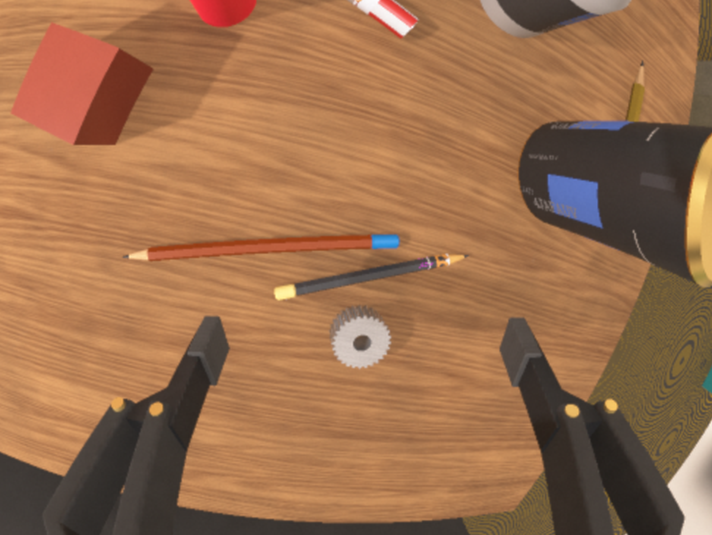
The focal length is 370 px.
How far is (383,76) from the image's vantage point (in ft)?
0.57

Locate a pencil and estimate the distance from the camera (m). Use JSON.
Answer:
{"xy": [365, 276], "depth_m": 0.196}

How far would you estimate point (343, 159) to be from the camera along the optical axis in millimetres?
182

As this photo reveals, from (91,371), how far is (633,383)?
2.46 m

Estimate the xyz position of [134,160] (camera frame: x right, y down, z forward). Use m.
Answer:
(-0.114, -0.057, 0.162)

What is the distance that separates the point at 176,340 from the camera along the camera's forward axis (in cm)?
19.4

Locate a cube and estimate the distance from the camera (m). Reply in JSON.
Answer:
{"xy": [79, 88], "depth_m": 0.110}

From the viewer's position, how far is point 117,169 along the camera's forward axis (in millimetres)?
161

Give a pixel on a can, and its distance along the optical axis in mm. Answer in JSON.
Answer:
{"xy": [645, 191], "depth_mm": 109}

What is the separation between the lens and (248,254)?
0.604 ft

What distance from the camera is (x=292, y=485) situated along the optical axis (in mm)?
243

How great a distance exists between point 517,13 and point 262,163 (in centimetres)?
15.6

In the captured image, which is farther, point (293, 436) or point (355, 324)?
point (293, 436)

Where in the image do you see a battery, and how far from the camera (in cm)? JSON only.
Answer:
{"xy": [369, 0], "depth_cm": 14.7}

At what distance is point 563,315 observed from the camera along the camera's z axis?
0.24 meters

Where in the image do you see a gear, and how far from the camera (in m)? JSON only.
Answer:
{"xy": [362, 346], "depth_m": 0.204}

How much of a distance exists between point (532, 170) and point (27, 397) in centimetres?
36.8

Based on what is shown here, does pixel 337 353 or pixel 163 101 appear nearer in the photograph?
pixel 163 101

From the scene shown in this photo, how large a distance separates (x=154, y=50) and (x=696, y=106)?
1.72m

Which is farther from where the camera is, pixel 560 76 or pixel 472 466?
pixel 472 466

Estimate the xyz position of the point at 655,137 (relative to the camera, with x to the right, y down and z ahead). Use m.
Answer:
(0.118, -0.055, 0.107)

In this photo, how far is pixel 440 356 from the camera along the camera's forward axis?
9.02 inches
